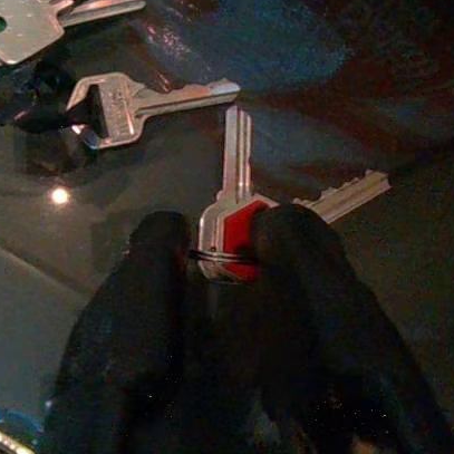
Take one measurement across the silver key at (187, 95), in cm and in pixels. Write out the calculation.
Physical span ~ 3.7 cm
Edge pixels: (100, 112), (237, 86)
Span in pixels = sqrt((237 - 100)**2 + (112 - 86)**2) = 139 px
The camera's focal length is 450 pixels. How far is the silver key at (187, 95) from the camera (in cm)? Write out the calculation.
Depth = focal length * physical span / span in pixels = 450 * 3.7 / 139 = 12.0 cm
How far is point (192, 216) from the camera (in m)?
0.11
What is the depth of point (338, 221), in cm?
11.6
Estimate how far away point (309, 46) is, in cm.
13.5
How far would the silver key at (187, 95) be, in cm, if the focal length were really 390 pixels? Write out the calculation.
Depth = focal length * physical span / span in pixels = 390 * 3.7 / 139 = 10.4 cm
